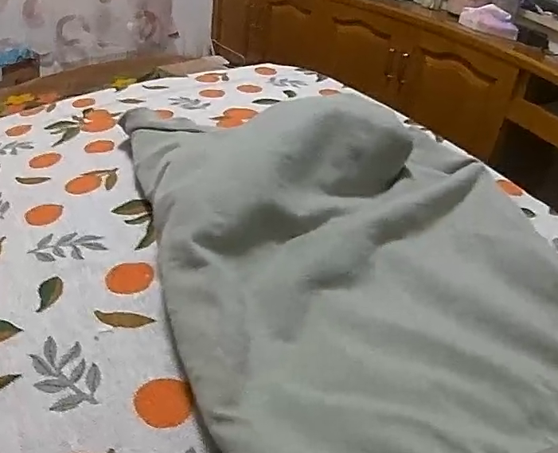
Range to the surface at (x=43, y=184) (inches)? No need to be exact. Answer in JSON. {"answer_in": 10}
what depth is the wooden cabinet seen at (x=371, y=37) at
Answer in inches. No need to be exact. Answer in JSON. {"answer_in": 60}
In this image, which is closer: the surface at (x=490, y=278) or the surface at (x=259, y=376)? Answer in JSON. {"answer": "surface at (x=259, y=376)"}
What's the distance to the surface at (x=293, y=74) from the camera position (inches)? No need to be exact. Answer in JSON. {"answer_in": 18}
depth from camera for the surface at (x=25, y=78)
Answer in inches. No need to be exact. Answer in JSON. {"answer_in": 62}
distance camera the surface at (x=12, y=203)
Answer in inches. No need to be exact. Answer in JSON. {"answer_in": 10}
